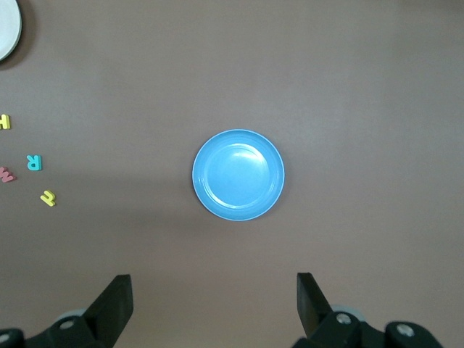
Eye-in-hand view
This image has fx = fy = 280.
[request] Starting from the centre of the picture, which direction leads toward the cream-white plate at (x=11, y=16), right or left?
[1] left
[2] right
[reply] 1
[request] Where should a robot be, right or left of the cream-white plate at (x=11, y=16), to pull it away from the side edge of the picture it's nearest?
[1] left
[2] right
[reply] 2
